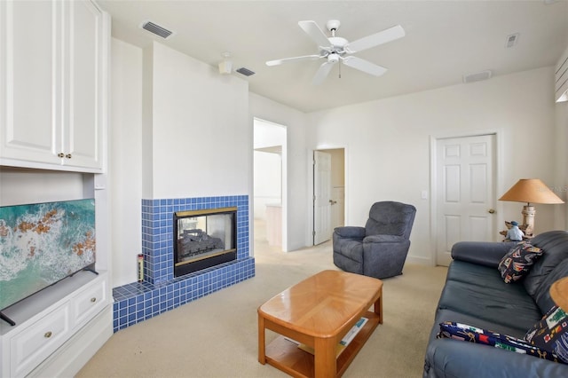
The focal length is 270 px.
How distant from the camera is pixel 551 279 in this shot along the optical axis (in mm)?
1710

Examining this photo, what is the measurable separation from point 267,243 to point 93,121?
4.13 metres

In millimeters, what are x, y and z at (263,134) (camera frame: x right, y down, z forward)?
(-425, -1113, 5527)

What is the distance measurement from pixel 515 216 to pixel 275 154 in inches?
245

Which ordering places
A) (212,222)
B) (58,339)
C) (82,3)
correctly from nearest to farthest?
(58,339) → (82,3) → (212,222)

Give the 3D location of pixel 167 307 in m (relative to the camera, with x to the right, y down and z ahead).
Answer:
(-1.15, 1.16, 2.66)

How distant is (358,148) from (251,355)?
376 centimetres

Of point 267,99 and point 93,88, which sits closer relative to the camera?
point 93,88

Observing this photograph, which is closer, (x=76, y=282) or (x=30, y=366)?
(x=30, y=366)

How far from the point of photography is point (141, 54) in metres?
2.85

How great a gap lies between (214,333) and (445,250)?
11.7 ft

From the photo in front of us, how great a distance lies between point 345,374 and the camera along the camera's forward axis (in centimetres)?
177

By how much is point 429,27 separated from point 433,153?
2.12 meters

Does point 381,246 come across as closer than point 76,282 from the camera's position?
No

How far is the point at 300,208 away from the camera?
5262 mm

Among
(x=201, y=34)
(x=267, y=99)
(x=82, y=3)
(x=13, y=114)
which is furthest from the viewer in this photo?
(x=267, y=99)

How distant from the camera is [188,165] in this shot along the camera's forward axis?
10.0 feet

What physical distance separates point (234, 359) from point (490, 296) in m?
1.85

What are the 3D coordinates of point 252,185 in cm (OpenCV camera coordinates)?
(-50, -6, 426)

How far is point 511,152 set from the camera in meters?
3.55

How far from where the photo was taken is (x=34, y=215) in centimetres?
167

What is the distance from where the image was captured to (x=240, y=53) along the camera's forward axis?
2.97 metres

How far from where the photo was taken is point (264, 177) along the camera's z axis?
29.0 feet
